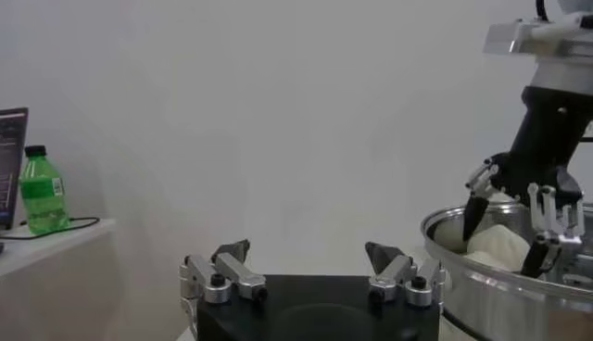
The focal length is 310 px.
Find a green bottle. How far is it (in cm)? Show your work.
Location: (42, 191)
Edge pixels: (32, 146), (51, 231)
Span in pixels = √((51 − 32)² + (231 − 146)²) = 87 px
Physical span ≈ 16.6 cm
Distance = focal length × physical span / span in pixels = 310 × 16.6 / 87 = 59.1 cm
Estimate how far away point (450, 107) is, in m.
0.593
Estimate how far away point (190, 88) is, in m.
0.691
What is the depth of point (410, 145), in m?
0.619
